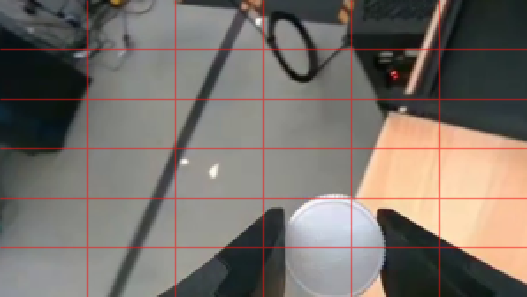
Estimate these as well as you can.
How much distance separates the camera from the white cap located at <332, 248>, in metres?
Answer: 0.09
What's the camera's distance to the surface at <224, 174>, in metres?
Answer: 1.55
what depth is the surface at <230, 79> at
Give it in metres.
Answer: 1.70
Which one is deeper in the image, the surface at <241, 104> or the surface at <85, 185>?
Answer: surface at <85, 185>
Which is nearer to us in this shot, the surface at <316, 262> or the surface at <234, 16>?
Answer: surface at <316, 262>
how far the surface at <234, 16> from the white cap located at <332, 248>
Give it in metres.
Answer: 1.86
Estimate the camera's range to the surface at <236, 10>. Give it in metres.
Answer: 1.84
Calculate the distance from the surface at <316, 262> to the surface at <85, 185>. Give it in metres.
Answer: 2.02
